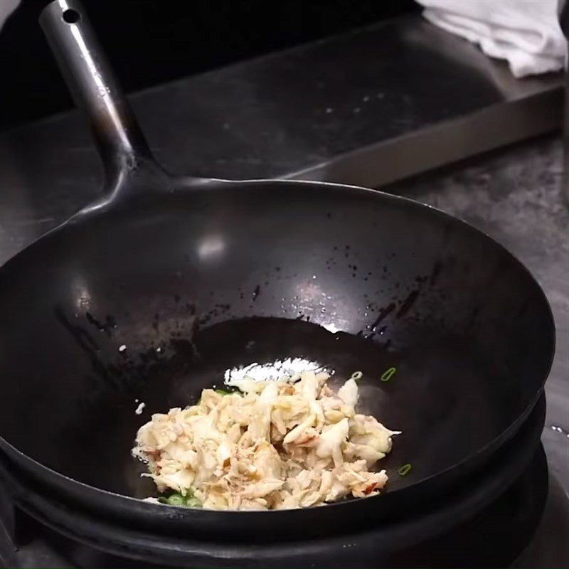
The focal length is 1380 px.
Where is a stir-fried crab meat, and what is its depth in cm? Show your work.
Location: (267, 446)
Endpoints: (133, 450), (389, 442)
Size in pixels = √((389 - 133)² + (450 - 442)²) = 256 px
Physical size ≈ 15.0 cm
Depth = focal length × physical size / size in pixels = 1380 × 15.0 / 256 = 80.9 cm
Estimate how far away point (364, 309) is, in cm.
91.0
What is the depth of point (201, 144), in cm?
111.5
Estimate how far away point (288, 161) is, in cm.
108.5
